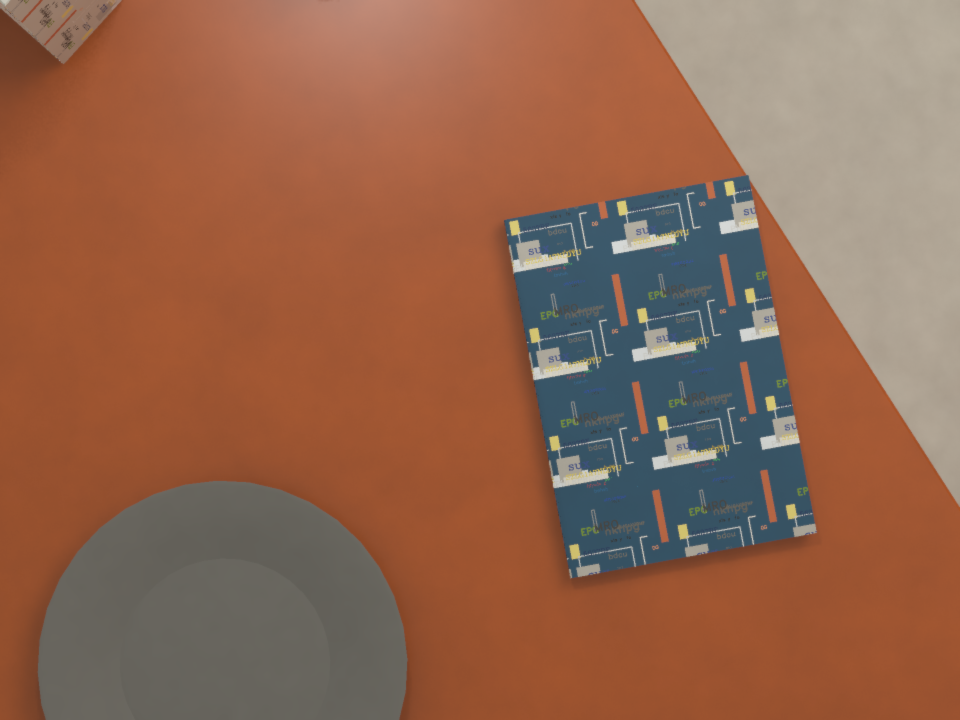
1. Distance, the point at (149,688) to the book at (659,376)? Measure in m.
0.39
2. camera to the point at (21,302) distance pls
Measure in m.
1.69
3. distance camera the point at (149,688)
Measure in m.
1.67
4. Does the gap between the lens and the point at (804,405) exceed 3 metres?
no
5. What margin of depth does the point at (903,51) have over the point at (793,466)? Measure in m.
0.78
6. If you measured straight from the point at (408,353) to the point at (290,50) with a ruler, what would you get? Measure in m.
0.22
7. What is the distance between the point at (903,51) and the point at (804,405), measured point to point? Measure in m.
0.86
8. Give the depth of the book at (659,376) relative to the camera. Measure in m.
1.68
